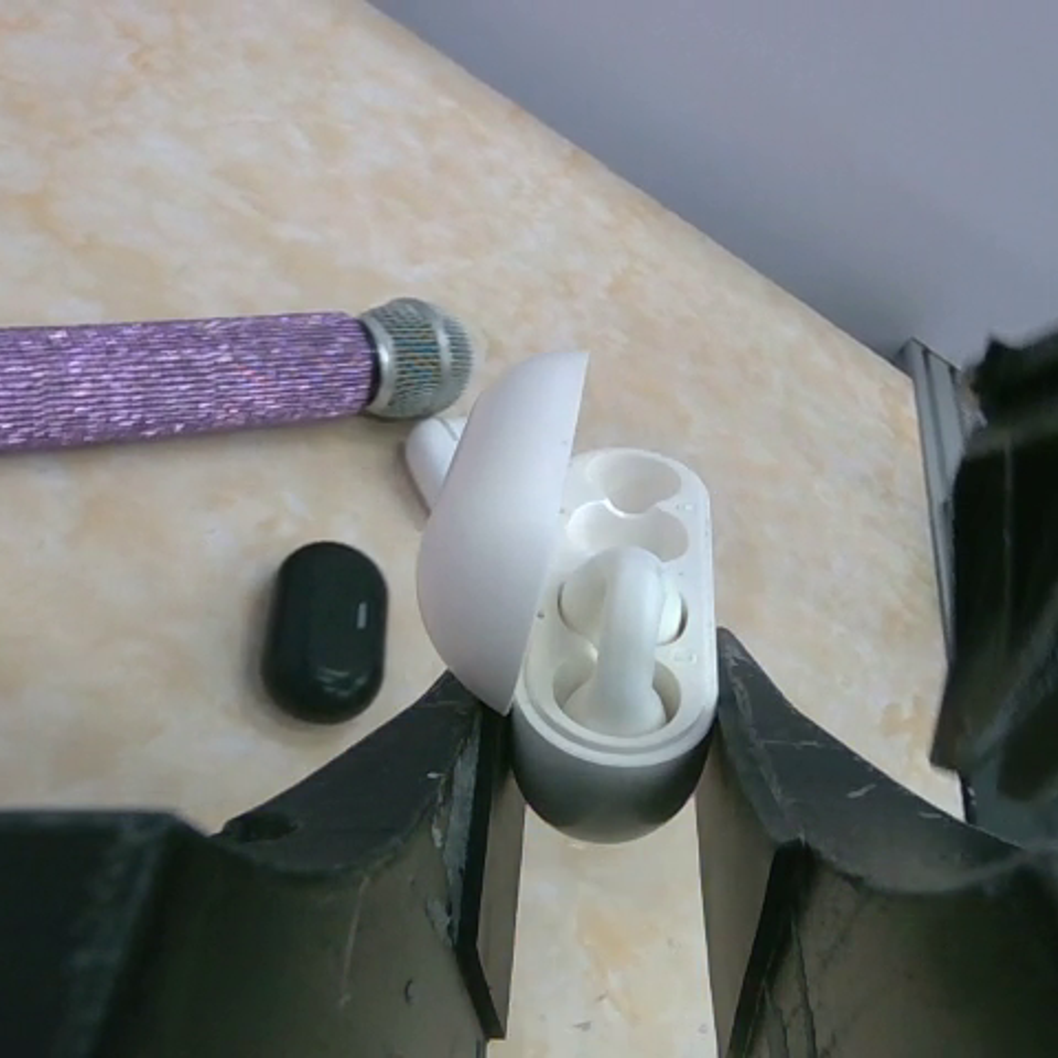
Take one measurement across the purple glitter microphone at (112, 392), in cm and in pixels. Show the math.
True size ≈ 3.8 cm
Endpoints: (108, 324), (115, 441)
Size in pixels = √((115 - 108)² + (441 - 324)²) = 117 px
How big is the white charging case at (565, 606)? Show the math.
True size ≈ 6.1 cm
Endpoints: (555, 356), (576, 836)
Size in pixels = √((576 - 555)² + (836 - 356)²) = 480 px
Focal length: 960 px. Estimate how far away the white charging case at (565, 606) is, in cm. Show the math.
Distance = focal length × true size / size in pixels = 960 × 6.1 / 480 = 12.2 cm
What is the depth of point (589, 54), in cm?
71.9
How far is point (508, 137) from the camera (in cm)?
65.3
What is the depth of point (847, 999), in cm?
6.5
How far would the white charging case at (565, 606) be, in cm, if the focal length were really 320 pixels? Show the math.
Distance = focal length × true size / size in pixels = 320 × 6.1 / 480 = 4.1 cm
